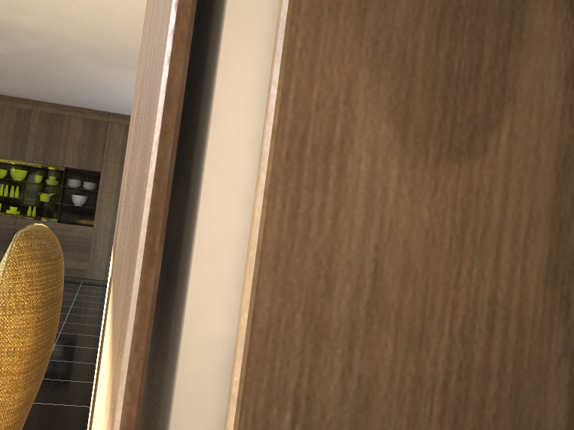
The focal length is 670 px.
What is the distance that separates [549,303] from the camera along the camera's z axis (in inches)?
16.8

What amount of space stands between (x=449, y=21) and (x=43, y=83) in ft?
29.4

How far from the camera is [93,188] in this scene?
35.6 feet

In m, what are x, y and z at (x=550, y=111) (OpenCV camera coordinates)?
(0.17, -0.07, 0.43)

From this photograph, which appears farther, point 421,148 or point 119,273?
point 119,273

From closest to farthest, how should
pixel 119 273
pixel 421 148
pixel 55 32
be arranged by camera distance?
pixel 421 148
pixel 119 273
pixel 55 32

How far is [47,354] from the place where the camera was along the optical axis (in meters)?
1.63

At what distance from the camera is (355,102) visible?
1.29ft

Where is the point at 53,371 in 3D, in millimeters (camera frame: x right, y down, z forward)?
(-1621, 1085, 4599)

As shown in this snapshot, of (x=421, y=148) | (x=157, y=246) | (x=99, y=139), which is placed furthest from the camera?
(x=99, y=139)

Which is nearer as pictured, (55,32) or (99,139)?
(55,32)

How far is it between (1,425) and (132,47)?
5.23 m

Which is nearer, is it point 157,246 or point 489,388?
point 157,246

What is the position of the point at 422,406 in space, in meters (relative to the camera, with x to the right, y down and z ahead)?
(0.08, 0.11, 0.41)

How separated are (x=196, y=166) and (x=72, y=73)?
25.8 ft

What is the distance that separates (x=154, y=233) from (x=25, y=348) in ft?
3.97

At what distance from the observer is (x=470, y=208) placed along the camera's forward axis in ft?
1.36

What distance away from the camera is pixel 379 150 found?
398mm

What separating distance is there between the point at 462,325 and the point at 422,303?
30 mm

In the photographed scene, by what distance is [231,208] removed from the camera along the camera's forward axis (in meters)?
0.40

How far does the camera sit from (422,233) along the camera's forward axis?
41 cm

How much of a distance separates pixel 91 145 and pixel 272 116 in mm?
10472

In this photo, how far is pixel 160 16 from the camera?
22.3 inches
